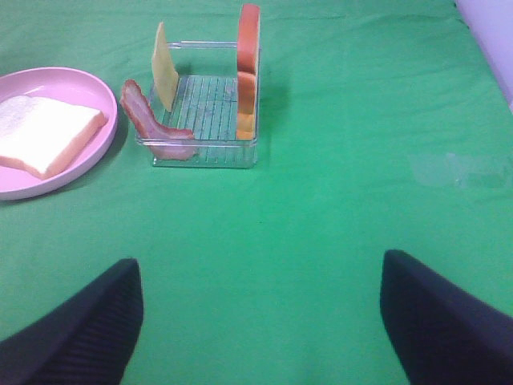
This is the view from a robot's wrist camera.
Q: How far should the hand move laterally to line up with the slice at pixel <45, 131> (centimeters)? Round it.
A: left 24
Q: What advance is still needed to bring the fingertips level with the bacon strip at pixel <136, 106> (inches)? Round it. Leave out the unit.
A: 13
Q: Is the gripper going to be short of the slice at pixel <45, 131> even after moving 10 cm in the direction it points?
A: yep
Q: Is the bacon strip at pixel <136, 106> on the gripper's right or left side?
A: left
